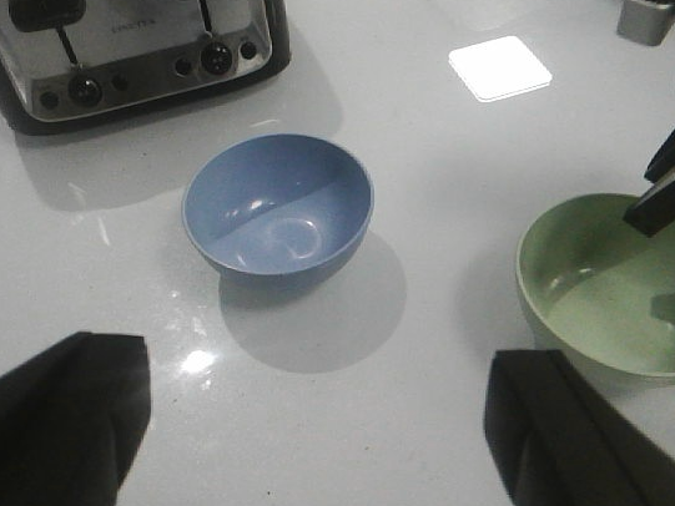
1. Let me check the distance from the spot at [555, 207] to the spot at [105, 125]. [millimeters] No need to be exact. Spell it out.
Four hundred five millimetres.
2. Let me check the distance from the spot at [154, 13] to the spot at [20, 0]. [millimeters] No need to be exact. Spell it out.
Ninety-eight millimetres.
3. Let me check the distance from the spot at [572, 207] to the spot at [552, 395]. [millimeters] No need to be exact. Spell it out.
Three hundred thirty-nine millimetres.
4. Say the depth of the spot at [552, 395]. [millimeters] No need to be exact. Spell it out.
Ninety-four millimetres.
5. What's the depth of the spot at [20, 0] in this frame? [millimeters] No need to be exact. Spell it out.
Four hundred fifty-five millimetres.
